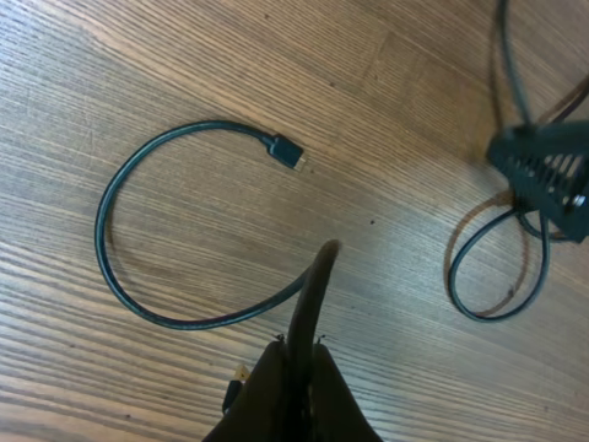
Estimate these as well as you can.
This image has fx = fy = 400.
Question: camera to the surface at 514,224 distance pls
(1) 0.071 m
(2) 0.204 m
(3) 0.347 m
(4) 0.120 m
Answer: (3)

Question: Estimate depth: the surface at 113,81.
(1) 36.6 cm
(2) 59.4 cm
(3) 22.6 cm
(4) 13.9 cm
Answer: (3)

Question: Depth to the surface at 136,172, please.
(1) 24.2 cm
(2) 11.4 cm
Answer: (1)

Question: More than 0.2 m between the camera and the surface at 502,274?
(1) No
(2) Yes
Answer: (2)

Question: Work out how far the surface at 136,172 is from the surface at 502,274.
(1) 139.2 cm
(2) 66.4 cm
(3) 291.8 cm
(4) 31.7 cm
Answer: (4)

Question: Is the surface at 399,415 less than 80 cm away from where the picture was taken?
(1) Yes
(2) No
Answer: (1)

